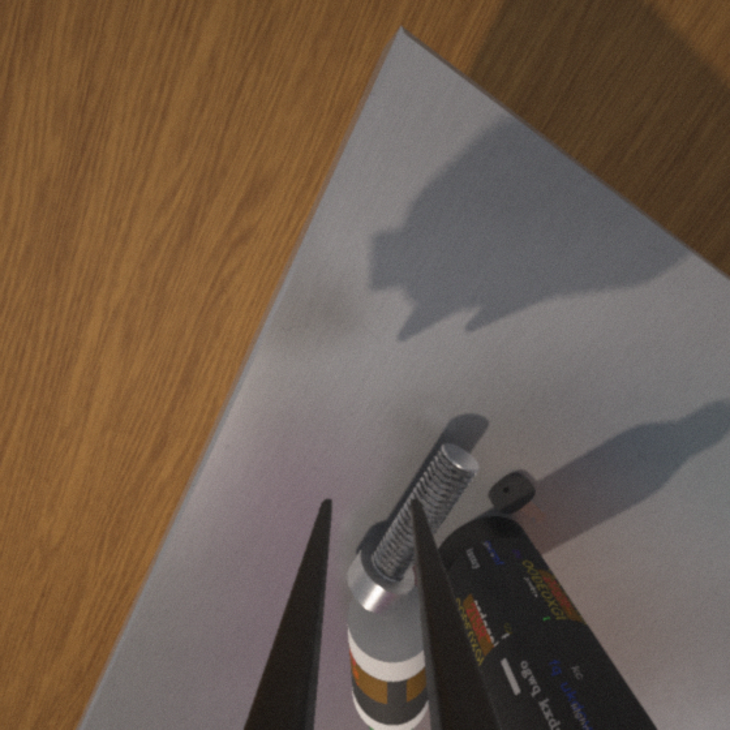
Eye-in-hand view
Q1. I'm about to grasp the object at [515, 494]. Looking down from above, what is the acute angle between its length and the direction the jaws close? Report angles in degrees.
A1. 46

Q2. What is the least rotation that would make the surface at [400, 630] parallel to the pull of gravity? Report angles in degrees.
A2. 0

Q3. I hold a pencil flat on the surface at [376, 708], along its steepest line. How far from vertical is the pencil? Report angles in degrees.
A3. 57

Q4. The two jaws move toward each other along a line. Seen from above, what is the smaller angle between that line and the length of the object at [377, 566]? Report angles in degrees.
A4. 62

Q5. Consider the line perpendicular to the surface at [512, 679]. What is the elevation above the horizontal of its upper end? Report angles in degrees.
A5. 0

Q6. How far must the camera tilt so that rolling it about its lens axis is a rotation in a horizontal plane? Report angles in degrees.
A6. 27

